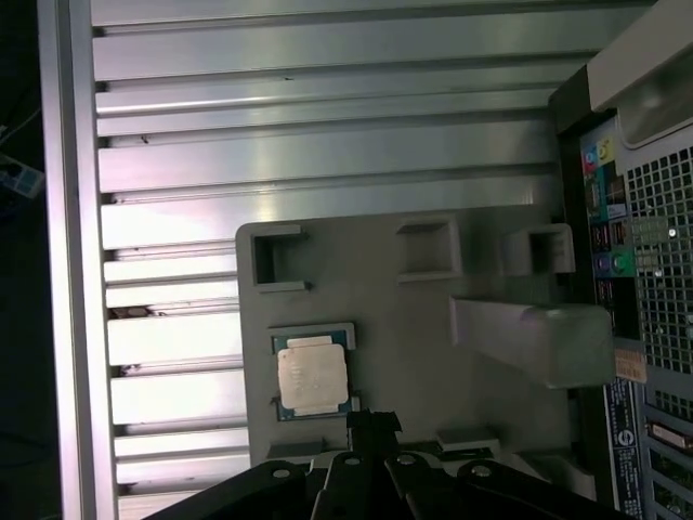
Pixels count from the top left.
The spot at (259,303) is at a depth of 287 mm.
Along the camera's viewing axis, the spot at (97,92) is 299 mm out.
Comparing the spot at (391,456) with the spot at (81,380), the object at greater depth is the spot at (81,380).
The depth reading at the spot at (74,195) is 294 mm.
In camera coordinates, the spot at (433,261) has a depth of 290 mm.
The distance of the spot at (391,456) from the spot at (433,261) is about 186 mm.
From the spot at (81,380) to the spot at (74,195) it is 128 mm.
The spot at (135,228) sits 294 mm from the camera.
